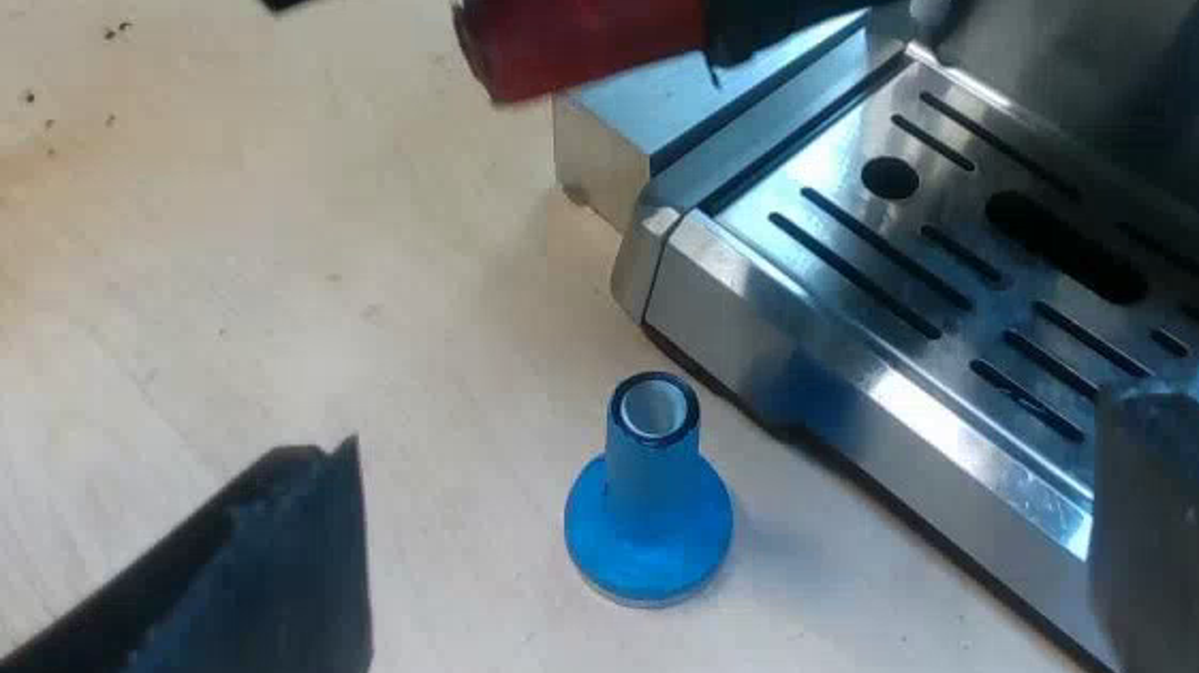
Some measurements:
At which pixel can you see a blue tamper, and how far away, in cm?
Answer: (646, 501), 36 cm
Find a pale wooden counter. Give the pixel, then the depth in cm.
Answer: (257, 210), 48 cm
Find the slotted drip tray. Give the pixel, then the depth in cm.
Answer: (1005, 253), 41 cm
